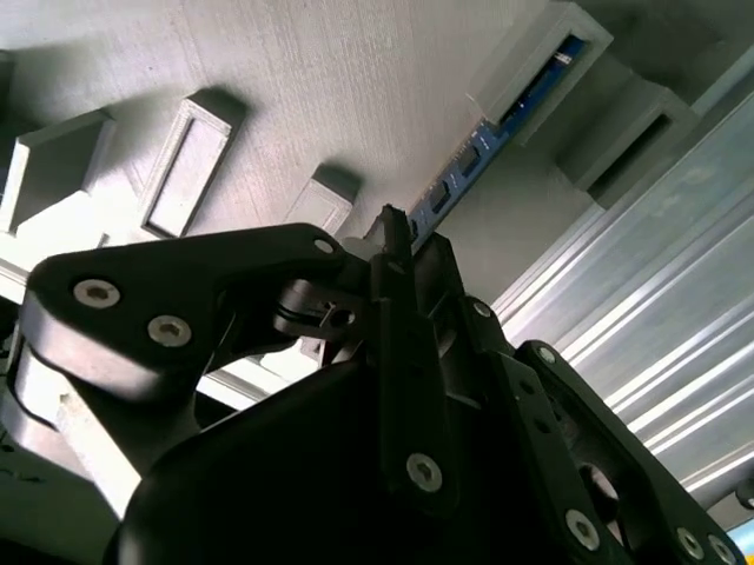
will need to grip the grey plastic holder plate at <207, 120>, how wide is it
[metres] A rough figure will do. Approximately 0.02 meters
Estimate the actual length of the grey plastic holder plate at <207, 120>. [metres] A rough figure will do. Approximately 0.06 meters
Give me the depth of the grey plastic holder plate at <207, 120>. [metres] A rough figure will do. Approximately 0.15 meters
